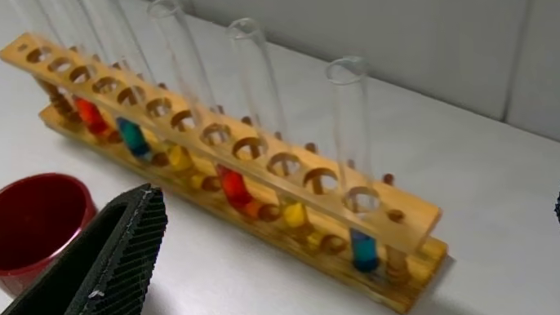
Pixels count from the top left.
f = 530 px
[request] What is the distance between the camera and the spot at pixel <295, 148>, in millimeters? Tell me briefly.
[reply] Somewhere near 361mm.
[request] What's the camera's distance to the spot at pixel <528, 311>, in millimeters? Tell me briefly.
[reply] About 343mm.
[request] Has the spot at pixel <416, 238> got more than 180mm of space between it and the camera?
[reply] yes
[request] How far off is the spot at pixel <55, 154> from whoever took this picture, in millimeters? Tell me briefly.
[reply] 529mm from the camera.
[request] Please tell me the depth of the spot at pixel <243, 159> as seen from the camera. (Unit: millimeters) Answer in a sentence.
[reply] I'd estimate 368mm.
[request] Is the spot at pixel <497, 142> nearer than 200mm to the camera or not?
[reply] no
